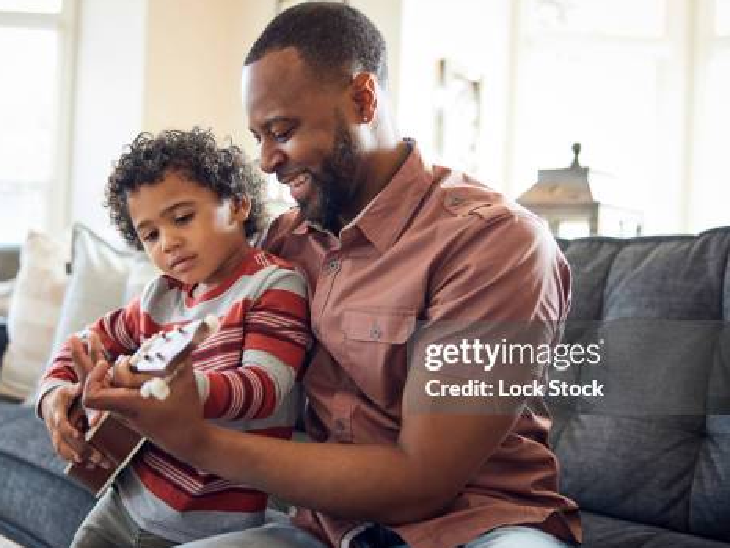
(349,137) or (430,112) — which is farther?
(430,112)

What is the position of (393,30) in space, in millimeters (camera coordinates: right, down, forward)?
(149, -1286, 4346)

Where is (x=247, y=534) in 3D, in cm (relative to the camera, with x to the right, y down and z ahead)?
(-16, 35, 111)

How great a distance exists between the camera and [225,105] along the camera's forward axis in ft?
17.0

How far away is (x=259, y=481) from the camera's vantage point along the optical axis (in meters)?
1.00

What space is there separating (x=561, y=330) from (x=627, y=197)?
458 cm

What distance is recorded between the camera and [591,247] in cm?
174

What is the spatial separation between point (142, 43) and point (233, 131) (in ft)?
2.46

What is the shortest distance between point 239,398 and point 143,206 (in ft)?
1.31

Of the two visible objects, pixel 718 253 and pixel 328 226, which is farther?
pixel 718 253

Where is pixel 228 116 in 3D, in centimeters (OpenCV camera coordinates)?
(-86, -99, 515)

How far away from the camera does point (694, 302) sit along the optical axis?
152cm

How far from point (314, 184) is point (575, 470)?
769mm

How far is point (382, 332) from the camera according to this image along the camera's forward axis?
42.0 inches

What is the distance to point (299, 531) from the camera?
1143 millimetres

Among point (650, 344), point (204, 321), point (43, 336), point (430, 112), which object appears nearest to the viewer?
point (204, 321)

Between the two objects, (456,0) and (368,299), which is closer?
(368,299)

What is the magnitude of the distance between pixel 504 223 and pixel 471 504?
348 millimetres

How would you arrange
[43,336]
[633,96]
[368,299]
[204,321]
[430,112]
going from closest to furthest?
[204,321] < [368,299] < [43,336] < [430,112] < [633,96]

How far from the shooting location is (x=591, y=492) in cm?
153

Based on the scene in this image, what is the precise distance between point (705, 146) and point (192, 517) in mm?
5052

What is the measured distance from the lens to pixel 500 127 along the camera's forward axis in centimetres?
524

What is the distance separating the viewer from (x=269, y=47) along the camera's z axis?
1.19 metres
